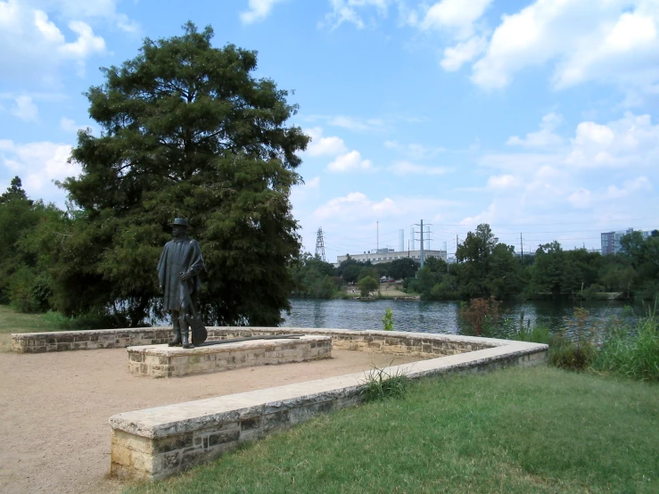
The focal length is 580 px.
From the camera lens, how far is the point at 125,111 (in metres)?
17.8

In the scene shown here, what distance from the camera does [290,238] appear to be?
18.2m

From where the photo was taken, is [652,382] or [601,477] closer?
[601,477]

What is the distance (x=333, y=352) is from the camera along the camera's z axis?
12.0m

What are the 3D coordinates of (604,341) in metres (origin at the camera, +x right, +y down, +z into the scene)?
(4.91, 1.68, 10.29)

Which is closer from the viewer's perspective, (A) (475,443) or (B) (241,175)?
(A) (475,443)

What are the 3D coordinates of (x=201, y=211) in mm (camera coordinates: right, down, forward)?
(-3584, -990, 16188)

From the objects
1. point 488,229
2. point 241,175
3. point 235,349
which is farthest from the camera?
point 488,229

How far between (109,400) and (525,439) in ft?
16.1

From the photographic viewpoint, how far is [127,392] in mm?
7496

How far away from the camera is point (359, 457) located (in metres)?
3.97

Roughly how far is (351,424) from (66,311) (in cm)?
1553

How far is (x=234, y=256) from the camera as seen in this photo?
51.1 ft

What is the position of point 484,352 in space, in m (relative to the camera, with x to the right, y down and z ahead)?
(2.24, 1.52, 8.30)

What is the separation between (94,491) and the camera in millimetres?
3902

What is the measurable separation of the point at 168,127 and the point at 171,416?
558 inches

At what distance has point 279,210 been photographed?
1603 centimetres

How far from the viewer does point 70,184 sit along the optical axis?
17.2 meters

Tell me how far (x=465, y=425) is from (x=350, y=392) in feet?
3.84

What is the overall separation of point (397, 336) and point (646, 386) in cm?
493

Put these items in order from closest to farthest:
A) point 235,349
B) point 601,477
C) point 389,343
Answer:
point 601,477 < point 235,349 < point 389,343

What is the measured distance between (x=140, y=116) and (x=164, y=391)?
1219 cm

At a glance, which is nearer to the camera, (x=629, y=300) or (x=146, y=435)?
(x=146, y=435)
